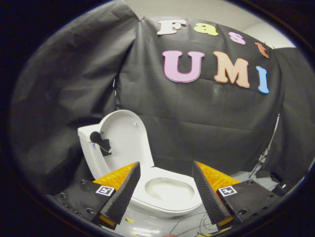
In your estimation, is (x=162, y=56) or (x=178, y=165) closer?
(x=162, y=56)

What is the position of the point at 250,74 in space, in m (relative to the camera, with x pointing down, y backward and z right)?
(-0.431, -0.554, 0.731)

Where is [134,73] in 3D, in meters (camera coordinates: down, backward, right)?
(-0.412, -0.780, -0.191)

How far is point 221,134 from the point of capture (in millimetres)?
690

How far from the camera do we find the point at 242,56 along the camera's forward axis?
531 millimetres

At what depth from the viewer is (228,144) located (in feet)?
2.258

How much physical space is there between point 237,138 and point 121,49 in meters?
1.237

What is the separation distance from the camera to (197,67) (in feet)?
2.127

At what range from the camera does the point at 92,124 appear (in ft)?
2.043

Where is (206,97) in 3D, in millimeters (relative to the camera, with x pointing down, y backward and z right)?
(-171, -682, 340)

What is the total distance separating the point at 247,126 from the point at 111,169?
982mm

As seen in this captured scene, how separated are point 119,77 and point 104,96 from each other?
239mm

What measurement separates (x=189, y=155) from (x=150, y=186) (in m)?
0.427

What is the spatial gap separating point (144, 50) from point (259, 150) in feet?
4.933

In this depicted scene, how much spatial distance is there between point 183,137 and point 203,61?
66.9cm

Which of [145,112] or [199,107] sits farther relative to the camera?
[145,112]

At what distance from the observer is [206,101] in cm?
68.7

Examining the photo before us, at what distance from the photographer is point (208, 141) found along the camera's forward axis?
0.720 meters

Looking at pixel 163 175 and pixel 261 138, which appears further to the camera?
pixel 261 138

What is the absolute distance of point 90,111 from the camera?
0.582 meters

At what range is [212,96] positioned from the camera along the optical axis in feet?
2.196
